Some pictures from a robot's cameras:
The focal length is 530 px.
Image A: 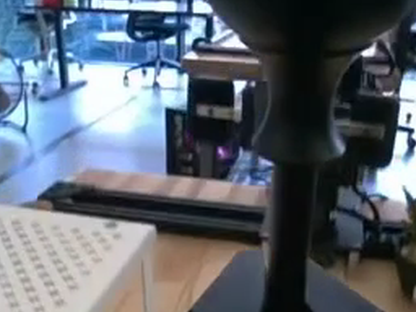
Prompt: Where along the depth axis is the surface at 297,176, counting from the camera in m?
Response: 0.08

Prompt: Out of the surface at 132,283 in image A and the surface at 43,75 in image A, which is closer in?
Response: surface at 132,283 in image A

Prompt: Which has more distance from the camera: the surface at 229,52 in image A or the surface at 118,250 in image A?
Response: surface at 229,52 in image A

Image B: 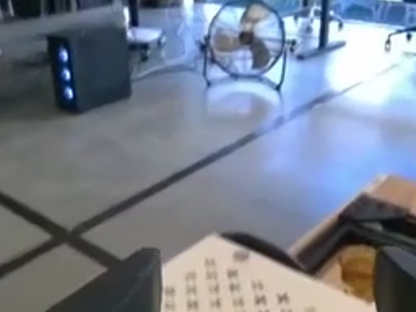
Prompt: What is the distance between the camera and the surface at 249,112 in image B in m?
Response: 3.24

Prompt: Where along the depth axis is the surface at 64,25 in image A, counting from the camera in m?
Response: 4.45

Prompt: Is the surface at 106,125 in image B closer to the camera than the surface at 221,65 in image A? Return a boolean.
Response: false

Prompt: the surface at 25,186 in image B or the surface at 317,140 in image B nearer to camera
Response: surface at 25,186 in image B

